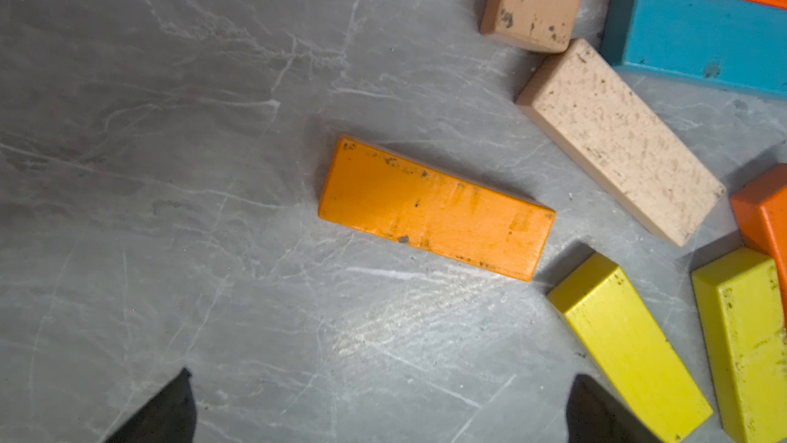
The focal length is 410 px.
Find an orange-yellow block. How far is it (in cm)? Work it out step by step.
Pixel: (391, 198)
Opposite edges: (328, 175), (541, 251)
Apparent span = sqrt((541 - 328)**2 + (251 - 175)**2) = 226 px
True span ~ 8.5 cm
Distance = focal length * true span / apparent span = 410 * 8.5 / 226 = 15.4 cm
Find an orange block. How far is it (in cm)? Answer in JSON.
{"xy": [782, 216], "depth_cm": 16.8}
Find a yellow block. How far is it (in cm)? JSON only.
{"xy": [597, 302], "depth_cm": 16.3}
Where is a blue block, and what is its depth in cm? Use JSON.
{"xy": [677, 32], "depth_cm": 14.8}
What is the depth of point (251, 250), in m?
0.154
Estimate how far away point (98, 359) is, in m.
0.153
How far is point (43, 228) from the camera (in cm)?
14.3
